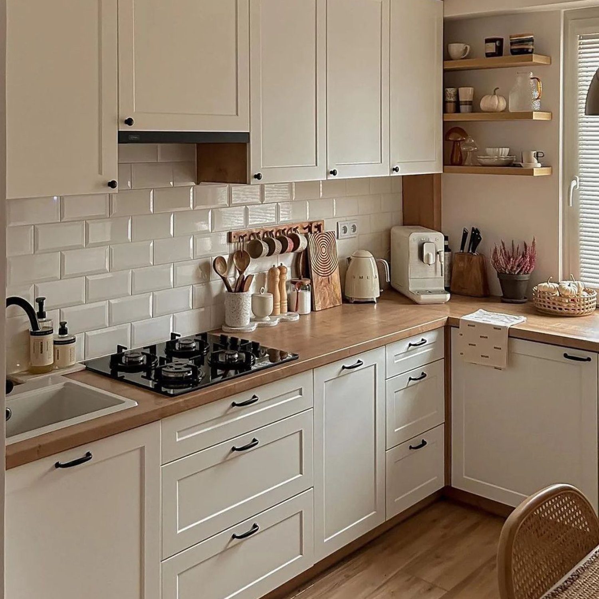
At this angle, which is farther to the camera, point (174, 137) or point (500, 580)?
point (174, 137)

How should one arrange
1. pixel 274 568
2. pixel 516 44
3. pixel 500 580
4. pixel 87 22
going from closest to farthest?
pixel 500 580, pixel 87 22, pixel 274 568, pixel 516 44

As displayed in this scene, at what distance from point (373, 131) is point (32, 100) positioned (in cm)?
165

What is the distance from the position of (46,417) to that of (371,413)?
128cm

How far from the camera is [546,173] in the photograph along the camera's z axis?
12.1 feet

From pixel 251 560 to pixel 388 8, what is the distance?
2329mm

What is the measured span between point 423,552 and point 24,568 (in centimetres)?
174

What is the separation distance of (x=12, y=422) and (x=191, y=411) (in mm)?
529

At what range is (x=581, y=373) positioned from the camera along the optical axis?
3.13 m

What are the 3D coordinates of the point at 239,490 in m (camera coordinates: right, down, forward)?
(-0.20, 0.63, 2.61)

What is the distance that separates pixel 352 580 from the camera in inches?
119

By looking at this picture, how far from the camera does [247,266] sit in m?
3.31

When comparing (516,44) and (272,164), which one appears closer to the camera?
(272,164)

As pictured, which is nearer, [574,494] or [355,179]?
[574,494]

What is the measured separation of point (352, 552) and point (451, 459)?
697 mm

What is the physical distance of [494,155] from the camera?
3766 mm

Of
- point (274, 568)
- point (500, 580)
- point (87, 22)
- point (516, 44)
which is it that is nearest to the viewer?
point (500, 580)

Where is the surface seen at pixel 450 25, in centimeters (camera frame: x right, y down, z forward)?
(75, -137, 396)

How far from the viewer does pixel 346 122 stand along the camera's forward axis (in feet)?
10.8

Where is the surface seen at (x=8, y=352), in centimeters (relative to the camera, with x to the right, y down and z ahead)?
(-94, 17, 255)

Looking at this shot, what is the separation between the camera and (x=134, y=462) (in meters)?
2.28

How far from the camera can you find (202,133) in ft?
8.75

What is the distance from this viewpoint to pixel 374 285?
374 cm
